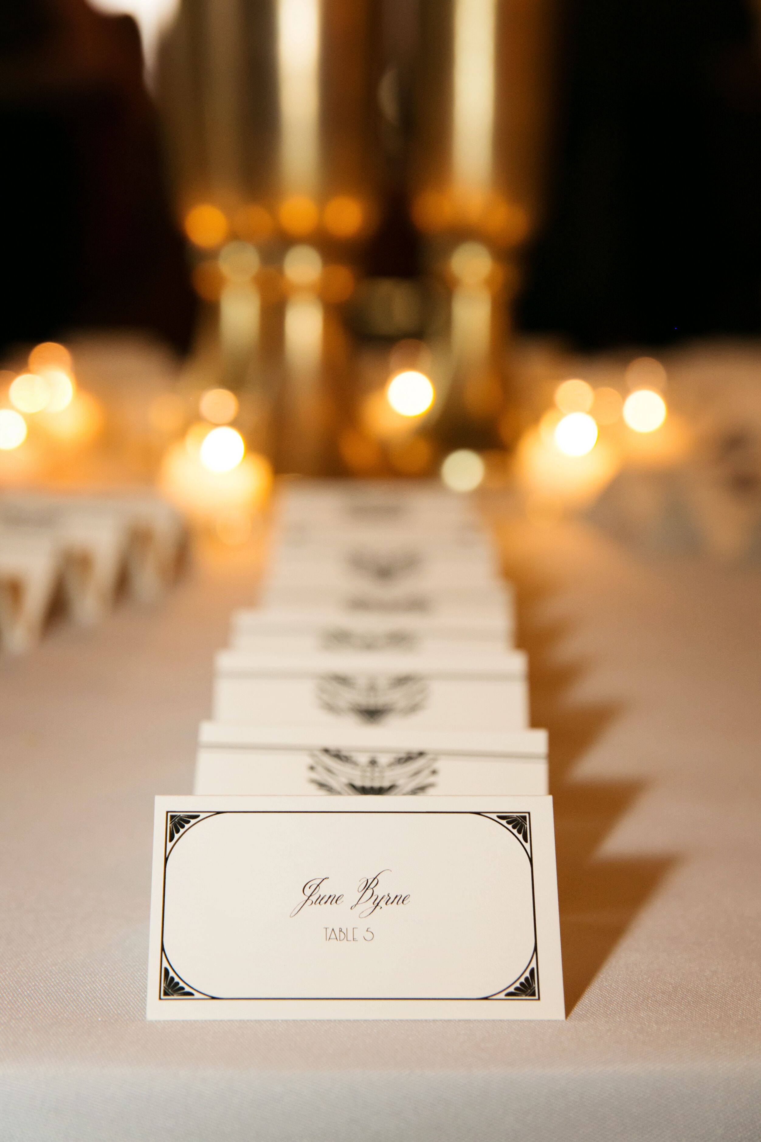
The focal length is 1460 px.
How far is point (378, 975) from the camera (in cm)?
31.7
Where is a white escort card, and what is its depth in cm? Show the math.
Position in the image: (352, 909)
Edge pixels: (151, 909), (555, 909)
Apparent size = 555 - 151 = 404 px
Actual size ≈ 8.9 cm
Distance = focal length × actual size / apparent size = 1460 × 8.9 / 404 = 32.2 cm
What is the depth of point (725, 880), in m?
0.376
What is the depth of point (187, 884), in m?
0.322
